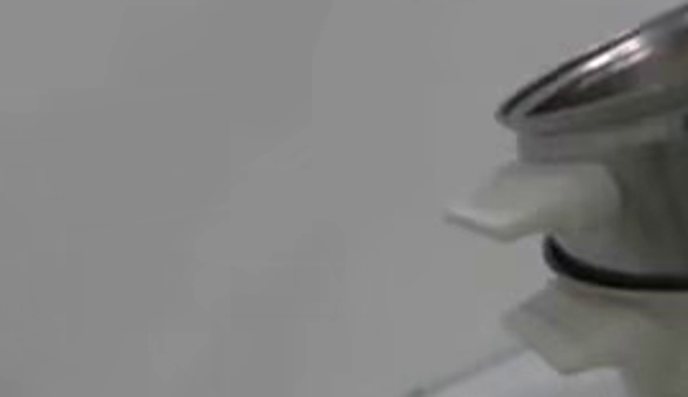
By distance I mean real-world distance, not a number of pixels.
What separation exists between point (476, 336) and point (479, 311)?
21 millimetres

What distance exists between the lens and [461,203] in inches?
14.73

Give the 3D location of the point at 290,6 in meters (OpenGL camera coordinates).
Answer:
(-0.043, 0.147, -0.656)

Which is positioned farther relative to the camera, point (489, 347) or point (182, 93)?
point (489, 347)

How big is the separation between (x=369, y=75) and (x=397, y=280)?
165 mm

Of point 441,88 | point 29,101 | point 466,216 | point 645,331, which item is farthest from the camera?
point 441,88

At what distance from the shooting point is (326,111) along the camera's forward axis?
2.190 ft

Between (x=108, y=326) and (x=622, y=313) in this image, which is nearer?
(x=622, y=313)

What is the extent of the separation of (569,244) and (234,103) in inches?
13.63

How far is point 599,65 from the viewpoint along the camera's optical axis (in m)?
0.48

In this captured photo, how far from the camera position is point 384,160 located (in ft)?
2.23

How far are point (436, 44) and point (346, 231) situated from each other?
6.35 inches

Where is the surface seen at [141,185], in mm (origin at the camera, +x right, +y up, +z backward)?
(-160, 10, -651)

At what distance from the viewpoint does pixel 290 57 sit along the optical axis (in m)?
0.66

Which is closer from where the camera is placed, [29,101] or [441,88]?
[29,101]

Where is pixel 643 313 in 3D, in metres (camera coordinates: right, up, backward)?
(0.112, -0.044, -0.332)

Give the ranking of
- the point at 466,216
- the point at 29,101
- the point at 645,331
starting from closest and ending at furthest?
the point at 645,331 → the point at 466,216 → the point at 29,101

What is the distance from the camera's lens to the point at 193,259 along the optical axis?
2.174 feet

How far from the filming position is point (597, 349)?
0.34 meters

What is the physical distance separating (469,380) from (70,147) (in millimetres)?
371

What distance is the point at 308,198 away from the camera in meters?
0.67

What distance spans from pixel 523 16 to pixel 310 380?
13.11 inches

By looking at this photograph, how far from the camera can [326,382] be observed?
27.12 inches
